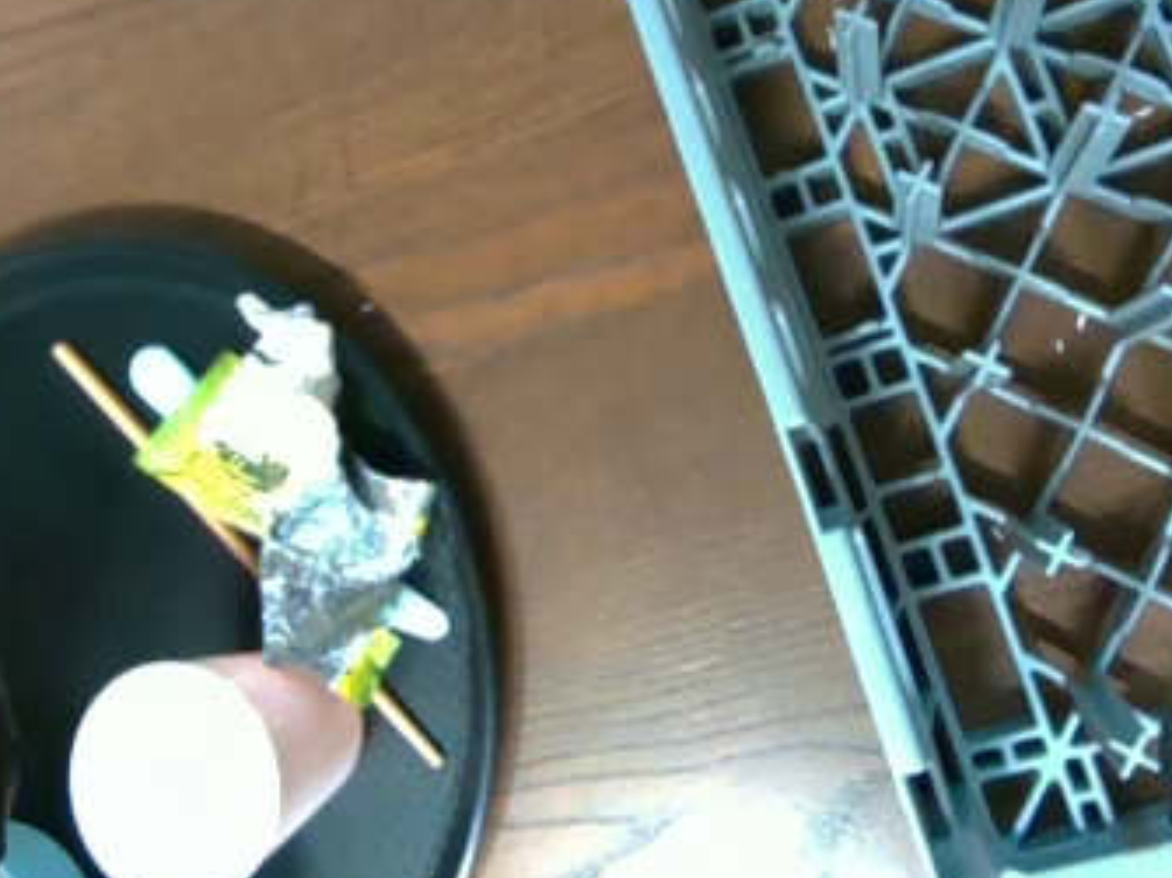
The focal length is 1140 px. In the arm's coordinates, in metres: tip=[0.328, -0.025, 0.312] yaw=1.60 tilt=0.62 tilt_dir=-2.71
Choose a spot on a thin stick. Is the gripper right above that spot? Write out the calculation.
Thin stick: at (75, 362)
Going straight down, the gripper lands at: (813, 559)
Offset right in the picture ≈ -0.316 m
Offset up in the picture ≈ 0.067 m
Picture right, in the arm's axes = (cos(yaw), sin(yaw)) = (cos(1.60), sin(1.60)) = (-0.029, 1.000)
Picture up, in the arm's axes = (-sin(yaw), cos(yaw)) = (-1.000, -0.029)
Move = offset right * picture right + offset up * picture up = -0.316 * (-0.029, 1.000) + 0.067 * (-1.000, -0.029) = (-0.058, -0.318) m
New position = tip + move = (0.328, -0.025) + (-0.058, -0.318) = (0.270, -0.343) m
Distance to move = sqrt((-0.058)^2 + (-0.318)^2) = 0.323 m
Lined up (within 0.02 m)? 0.323 >= 0.02, so no
